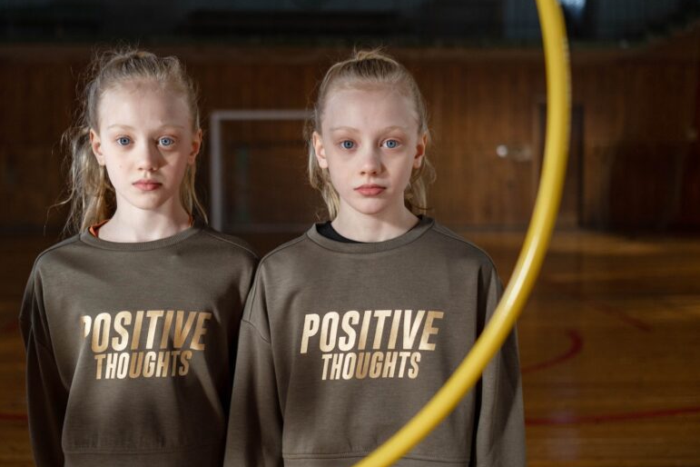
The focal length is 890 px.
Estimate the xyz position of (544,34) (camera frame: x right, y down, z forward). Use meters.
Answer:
(0.28, -0.28, 1.30)

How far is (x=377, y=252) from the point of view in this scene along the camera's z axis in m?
1.53

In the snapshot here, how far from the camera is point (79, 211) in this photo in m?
1.92

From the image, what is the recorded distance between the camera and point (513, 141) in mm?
16121

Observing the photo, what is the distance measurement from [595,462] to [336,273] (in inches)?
92.0

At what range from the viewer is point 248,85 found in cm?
1581

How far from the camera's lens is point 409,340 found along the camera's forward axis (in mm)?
1499

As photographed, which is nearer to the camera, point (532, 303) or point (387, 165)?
point (387, 165)

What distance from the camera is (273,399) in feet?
5.06

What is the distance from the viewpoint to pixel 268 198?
50.3 ft

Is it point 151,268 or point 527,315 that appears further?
point 527,315

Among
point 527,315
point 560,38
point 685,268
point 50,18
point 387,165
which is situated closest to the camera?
point 560,38

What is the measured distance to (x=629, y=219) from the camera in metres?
16.2

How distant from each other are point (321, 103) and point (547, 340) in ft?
15.5

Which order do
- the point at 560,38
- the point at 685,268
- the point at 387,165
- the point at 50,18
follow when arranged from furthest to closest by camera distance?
the point at 50,18, the point at 685,268, the point at 387,165, the point at 560,38

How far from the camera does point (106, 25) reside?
48.2ft

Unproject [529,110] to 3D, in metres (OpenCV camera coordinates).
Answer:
(3.18, -2.18, 16.06)

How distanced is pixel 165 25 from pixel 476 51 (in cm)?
531

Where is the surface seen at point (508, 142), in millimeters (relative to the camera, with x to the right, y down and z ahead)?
(2827, -1627, 16117)

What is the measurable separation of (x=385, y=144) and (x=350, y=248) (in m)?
0.19

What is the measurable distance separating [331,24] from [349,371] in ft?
46.2

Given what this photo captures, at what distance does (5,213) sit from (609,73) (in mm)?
10919

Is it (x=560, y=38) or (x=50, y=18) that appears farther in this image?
(x=50, y=18)
